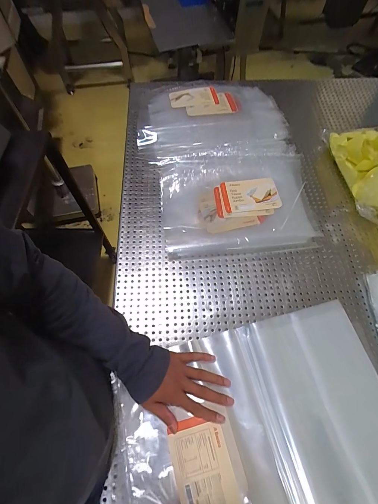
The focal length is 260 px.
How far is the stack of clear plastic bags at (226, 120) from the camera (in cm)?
70.1
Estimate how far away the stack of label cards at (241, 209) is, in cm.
60.2
